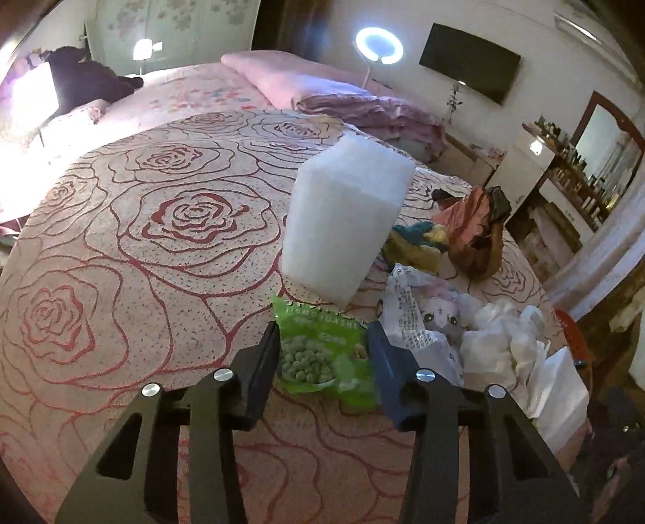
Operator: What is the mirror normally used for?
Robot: Seeing your reflection
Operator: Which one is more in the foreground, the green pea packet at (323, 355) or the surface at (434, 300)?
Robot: green pea packet at (323, 355)
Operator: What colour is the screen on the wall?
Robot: The screen on the wall is black.
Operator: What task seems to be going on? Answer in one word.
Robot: Tidying
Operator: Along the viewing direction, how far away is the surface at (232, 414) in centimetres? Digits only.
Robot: 6.1
